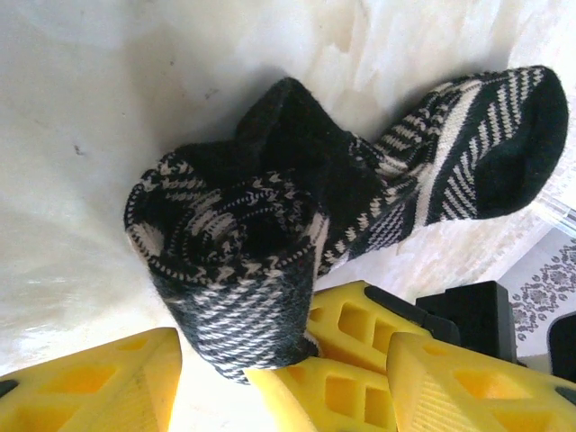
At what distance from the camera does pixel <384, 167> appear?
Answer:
10.4 cm
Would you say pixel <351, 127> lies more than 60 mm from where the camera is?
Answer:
yes
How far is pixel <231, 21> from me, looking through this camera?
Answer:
7.4 cm
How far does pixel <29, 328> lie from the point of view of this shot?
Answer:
9.2 cm
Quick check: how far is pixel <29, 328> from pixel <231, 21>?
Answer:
9.2 cm
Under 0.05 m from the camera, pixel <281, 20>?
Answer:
no
